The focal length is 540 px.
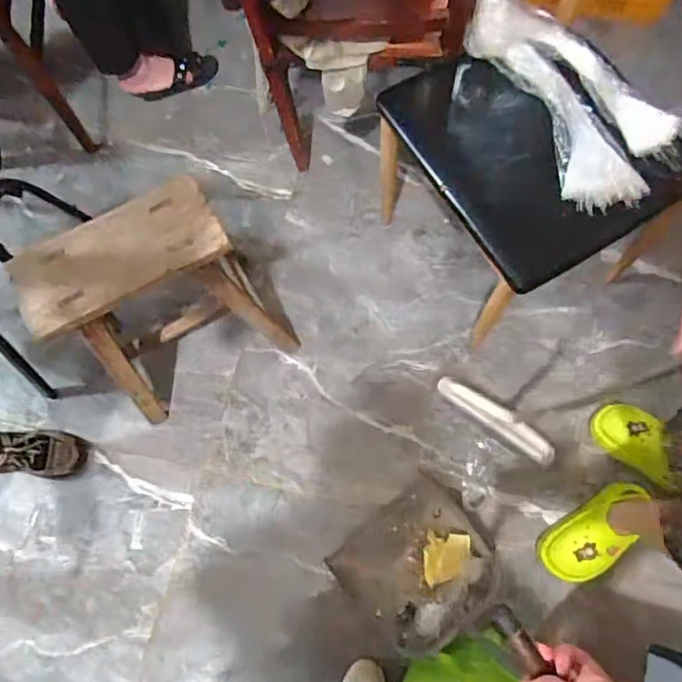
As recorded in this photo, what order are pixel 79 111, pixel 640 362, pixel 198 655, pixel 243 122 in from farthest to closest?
pixel 243 122 → pixel 79 111 → pixel 640 362 → pixel 198 655

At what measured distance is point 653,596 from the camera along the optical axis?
1.094 metres

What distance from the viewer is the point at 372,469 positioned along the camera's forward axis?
4.047 ft

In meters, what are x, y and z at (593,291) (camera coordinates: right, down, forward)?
(0.650, -0.126, 1.356)

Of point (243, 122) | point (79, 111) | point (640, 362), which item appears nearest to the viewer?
point (640, 362)

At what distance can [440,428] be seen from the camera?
1256mm

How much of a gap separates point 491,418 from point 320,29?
844 mm

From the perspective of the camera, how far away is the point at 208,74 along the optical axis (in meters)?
1.832

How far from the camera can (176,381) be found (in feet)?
4.370

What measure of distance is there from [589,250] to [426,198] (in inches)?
26.91

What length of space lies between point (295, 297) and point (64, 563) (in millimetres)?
805

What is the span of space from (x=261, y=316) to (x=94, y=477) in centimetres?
56.8

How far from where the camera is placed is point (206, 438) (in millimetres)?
1290

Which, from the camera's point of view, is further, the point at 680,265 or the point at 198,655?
the point at 680,265

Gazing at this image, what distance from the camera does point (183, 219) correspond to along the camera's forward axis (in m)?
0.920

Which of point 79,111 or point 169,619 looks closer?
point 169,619

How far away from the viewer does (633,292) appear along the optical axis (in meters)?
1.343

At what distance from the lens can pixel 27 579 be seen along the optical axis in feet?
4.046

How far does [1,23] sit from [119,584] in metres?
1.287

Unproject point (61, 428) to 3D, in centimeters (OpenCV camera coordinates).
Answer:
(-67.1, 21.1, 134.2)

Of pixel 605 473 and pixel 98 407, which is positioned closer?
pixel 605 473

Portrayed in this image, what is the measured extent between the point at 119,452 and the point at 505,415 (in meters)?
0.886

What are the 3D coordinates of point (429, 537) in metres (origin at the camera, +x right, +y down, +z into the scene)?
(0.184, 0.402, 1.102)
